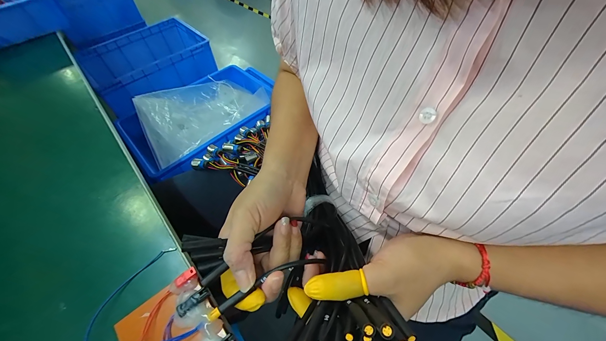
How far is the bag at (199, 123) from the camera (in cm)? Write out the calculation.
Edge pixels: (147, 143), (266, 91)
True size ≈ 40.1 cm
Apparent size = √((266 - 147)² + (143 - 91)²) = 130 px
Focal length ≈ 250 px
Distance = focal length × true size / apparent size = 250 × 40.1 / 130 = 77.1 cm
